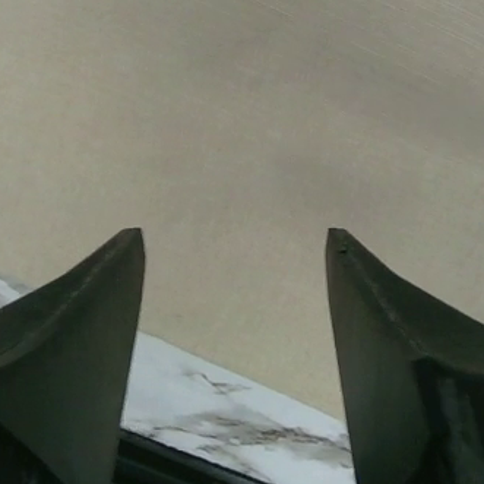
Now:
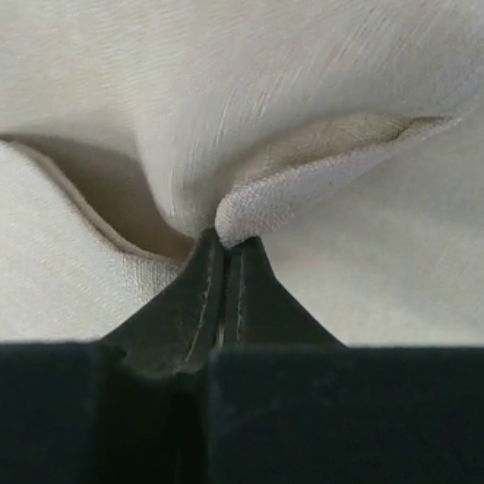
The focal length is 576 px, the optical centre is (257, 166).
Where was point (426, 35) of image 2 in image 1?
out of view
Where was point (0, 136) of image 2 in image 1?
out of view
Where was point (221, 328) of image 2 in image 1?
on the gripper
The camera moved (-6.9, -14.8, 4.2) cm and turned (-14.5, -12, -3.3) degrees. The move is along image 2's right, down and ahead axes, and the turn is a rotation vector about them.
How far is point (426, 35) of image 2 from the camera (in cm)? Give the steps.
In image 1: out of view, so can't triangulate
Depth ~ 11.0 cm
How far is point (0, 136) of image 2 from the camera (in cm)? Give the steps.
In image 1: out of view, so can't triangulate
Depth ~ 18.2 cm
